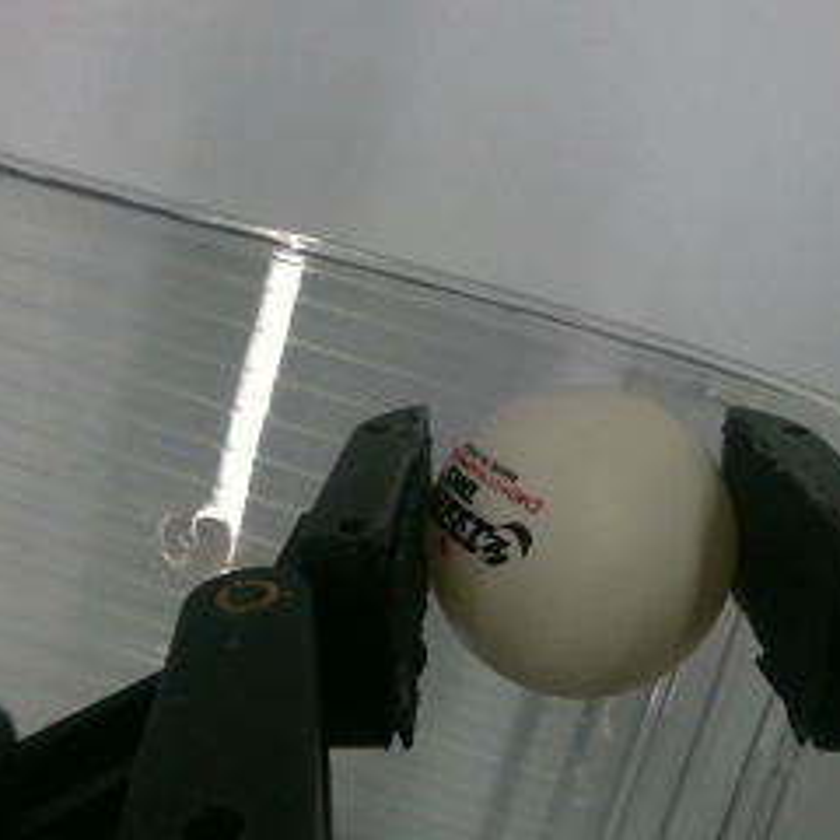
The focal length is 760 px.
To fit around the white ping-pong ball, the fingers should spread 1.3 in.
